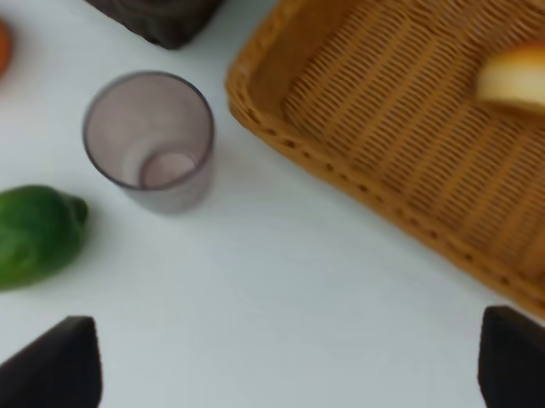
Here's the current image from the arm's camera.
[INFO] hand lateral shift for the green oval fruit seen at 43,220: left 14 cm
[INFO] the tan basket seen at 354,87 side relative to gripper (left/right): right
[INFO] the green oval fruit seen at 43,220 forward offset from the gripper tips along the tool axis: 18 cm
